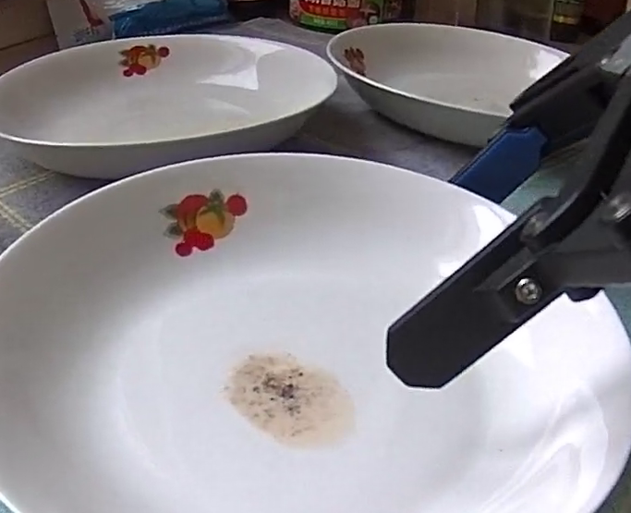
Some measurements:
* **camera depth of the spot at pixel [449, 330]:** 6.0 inches.
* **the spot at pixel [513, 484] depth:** 6.2 inches.
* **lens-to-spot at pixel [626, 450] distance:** 5.4 inches.
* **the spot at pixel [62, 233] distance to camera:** 8.4 inches.
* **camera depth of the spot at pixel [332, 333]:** 8.4 inches.
